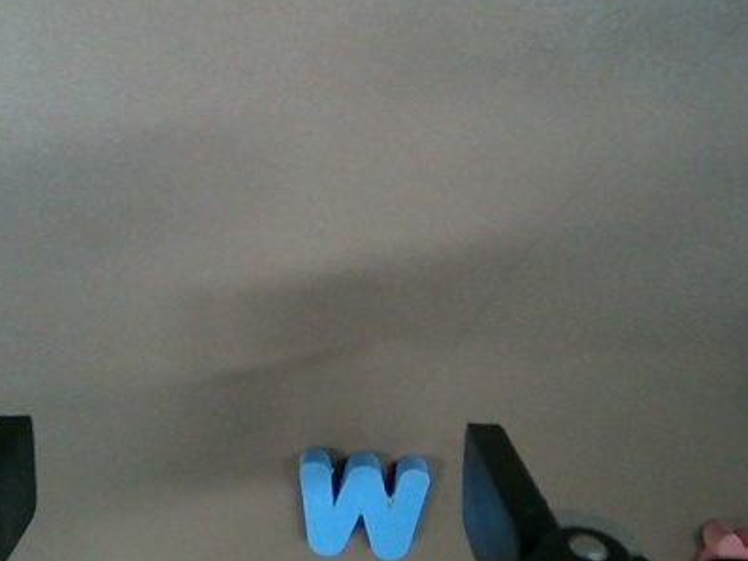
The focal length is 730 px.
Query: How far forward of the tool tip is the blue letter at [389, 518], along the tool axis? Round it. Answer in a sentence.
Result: The forward offset of the blue letter at [389, 518] from the gripper's fingertips along the gripper's axis is 5 centimetres.
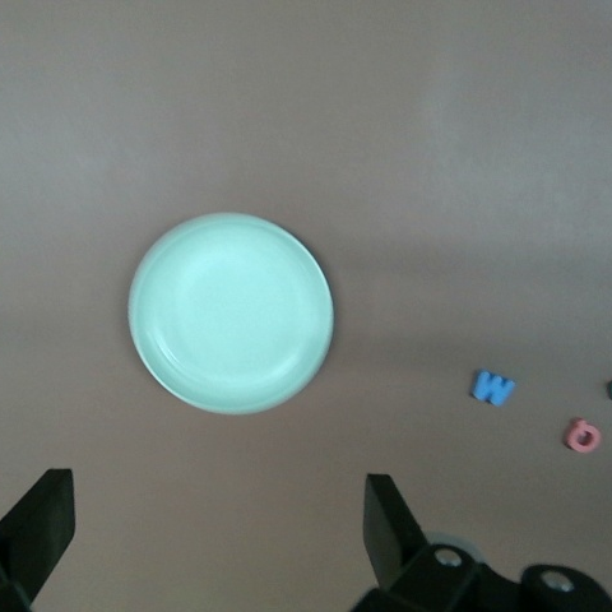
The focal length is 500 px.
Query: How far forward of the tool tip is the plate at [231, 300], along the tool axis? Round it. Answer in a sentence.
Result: The forward offset of the plate at [231, 300] from the gripper's fingertips along the gripper's axis is 35 centimetres.
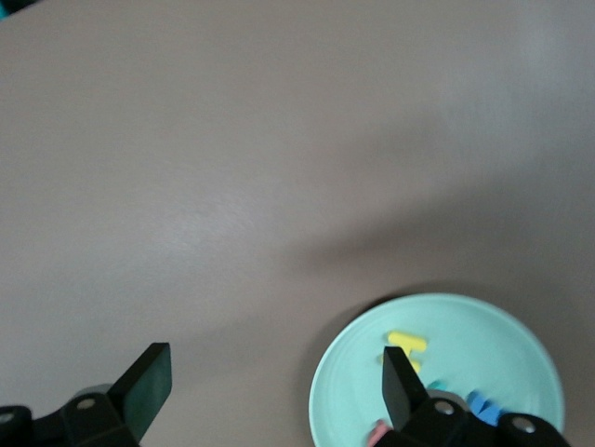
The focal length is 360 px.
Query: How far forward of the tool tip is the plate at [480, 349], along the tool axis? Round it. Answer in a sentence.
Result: The forward offset of the plate at [480, 349] from the gripper's fingertips along the gripper's axis is 14 centimetres.
